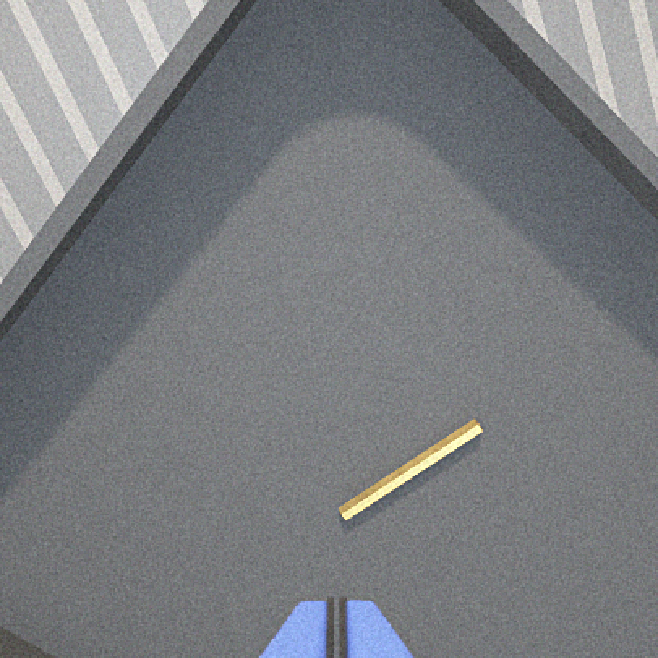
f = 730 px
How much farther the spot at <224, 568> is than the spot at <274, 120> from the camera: 0.031 metres.
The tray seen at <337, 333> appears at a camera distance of 0.176 metres.
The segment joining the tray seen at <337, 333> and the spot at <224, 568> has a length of 0.071 metres.
